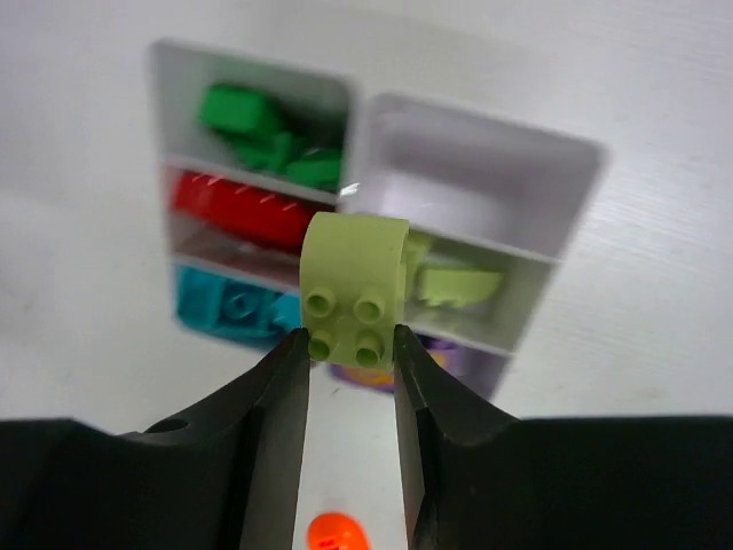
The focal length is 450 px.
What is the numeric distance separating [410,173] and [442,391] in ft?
0.759

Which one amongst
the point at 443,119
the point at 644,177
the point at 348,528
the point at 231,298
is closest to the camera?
the point at 348,528

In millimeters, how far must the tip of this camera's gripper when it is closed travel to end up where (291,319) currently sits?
118

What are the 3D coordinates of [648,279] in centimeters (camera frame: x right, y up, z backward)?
(18.3, 0.0, -29.4)

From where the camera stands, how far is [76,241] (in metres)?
0.350

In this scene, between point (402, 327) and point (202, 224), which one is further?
point (202, 224)

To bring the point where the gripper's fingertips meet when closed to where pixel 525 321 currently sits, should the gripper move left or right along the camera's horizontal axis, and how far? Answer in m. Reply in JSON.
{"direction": "right", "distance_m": 0.080}

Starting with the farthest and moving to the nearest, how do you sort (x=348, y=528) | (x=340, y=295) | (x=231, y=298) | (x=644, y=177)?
(x=644, y=177) > (x=231, y=298) > (x=340, y=295) > (x=348, y=528)

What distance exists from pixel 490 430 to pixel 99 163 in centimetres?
38.6

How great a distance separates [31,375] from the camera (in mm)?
371

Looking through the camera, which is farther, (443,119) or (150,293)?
(150,293)

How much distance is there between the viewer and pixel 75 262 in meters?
0.353

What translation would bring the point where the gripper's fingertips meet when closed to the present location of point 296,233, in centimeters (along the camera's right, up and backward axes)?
(-3.6, 4.5, -10.6)

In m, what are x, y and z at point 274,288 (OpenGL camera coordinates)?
(-0.050, -0.005, -0.238)

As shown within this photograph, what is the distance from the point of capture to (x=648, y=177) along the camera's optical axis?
0.939ft

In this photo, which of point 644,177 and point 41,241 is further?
point 41,241

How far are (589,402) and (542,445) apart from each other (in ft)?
1.039

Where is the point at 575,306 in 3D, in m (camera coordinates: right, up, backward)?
(0.139, -0.019, -0.302)

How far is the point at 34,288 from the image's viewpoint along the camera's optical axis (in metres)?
0.361

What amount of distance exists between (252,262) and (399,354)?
0.159 m

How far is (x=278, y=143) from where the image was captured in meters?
0.258

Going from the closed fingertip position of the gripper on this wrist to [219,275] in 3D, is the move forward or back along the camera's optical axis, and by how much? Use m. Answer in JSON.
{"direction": "forward", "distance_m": 0.095}

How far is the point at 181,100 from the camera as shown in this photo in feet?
0.714

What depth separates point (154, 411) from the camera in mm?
359

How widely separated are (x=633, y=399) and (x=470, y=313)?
131mm

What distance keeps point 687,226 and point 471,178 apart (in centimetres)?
14.1

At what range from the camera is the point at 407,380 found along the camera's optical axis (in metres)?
0.099
